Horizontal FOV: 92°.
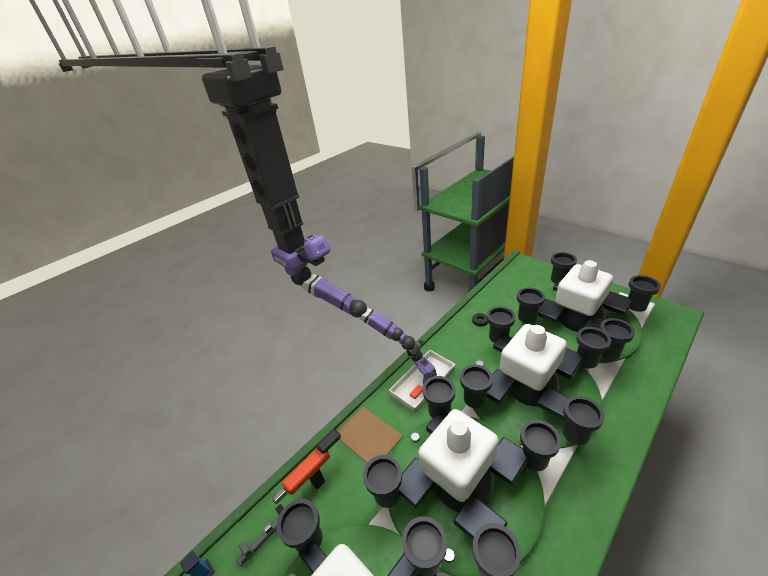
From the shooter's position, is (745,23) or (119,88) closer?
(745,23)

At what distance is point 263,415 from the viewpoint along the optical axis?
9.938 feet

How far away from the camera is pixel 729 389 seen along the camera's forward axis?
274.8 cm

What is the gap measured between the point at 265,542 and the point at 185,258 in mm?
4599

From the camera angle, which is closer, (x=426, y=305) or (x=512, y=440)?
(x=512, y=440)

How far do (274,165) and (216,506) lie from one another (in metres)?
2.280

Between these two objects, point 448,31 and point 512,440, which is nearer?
point 512,440

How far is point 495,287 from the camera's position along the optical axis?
2.632 m

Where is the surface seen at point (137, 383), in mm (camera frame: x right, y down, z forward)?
(-2295, 889, 3463)

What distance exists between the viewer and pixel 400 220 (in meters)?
5.394

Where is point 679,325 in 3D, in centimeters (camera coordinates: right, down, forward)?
(172.7, 21.9, 217.4)

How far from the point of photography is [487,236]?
3380mm

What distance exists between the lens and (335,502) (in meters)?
1.616

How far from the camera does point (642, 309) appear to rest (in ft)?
7.066

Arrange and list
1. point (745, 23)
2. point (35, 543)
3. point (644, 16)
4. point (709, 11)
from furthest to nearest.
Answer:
point (644, 16), point (709, 11), point (35, 543), point (745, 23)

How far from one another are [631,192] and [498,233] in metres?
1.876

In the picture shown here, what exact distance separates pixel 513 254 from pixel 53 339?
4901mm

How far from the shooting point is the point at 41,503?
2656 millimetres

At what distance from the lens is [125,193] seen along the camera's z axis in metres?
5.948

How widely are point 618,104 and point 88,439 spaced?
228.40 inches

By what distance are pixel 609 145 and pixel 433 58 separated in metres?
2.502

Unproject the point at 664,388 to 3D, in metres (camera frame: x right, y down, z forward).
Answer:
(1.408, 0.504, 1.866)

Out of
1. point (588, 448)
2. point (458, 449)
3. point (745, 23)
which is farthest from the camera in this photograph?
point (745, 23)
